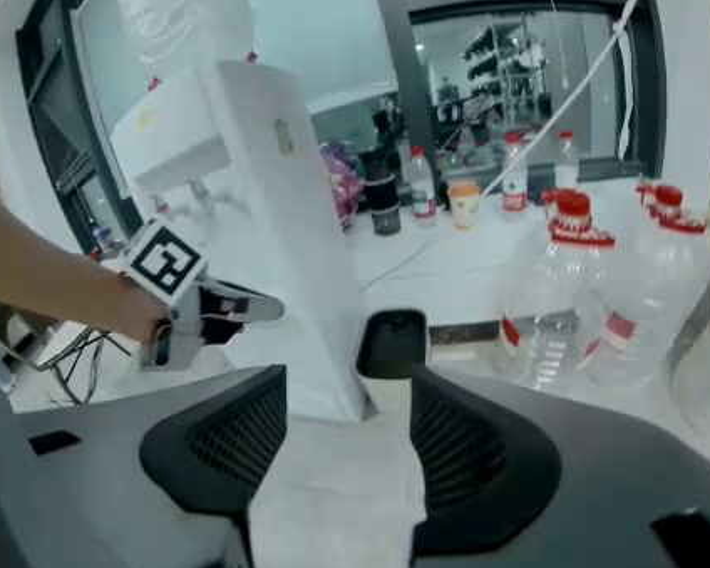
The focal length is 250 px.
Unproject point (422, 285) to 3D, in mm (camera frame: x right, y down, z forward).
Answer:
(189, 7, 697)

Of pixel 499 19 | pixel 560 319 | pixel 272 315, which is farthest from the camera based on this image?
pixel 499 19

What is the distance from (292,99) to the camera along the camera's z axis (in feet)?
1.32

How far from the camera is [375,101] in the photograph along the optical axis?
71.2 centimetres

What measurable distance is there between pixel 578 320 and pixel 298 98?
2.360 ft

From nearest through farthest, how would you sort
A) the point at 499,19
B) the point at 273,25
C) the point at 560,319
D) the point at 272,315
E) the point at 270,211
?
1. the point at 272,315
2. the point at 270,211
3. the point at 560,319
4. the point at 499,19
5. the point at 273,25

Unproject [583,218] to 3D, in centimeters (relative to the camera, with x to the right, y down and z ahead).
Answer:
(40.4, -9.9, 34.5)

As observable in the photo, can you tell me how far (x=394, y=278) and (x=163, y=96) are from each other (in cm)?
64.9

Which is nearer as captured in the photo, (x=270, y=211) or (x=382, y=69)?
(x=270, y=211)

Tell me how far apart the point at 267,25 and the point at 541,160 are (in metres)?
1.11

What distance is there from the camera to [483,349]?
0.76m

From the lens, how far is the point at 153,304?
8.71 inches

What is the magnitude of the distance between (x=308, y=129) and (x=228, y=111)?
25.1 centimetres

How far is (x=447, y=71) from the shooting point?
0.63m

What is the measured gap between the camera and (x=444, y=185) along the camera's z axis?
0.77 metres

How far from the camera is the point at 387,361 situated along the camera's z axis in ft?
2.30

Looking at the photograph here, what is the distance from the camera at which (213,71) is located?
225 mm

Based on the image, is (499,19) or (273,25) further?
(273,25)

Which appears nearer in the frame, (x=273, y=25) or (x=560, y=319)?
(x=560, y=319)

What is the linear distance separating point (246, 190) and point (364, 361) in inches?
20.46

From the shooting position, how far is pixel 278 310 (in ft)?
1.03

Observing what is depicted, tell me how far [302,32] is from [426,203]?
0.73 metres

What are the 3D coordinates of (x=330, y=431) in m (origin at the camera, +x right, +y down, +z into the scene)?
(-0.066, 0.406, 0.666)
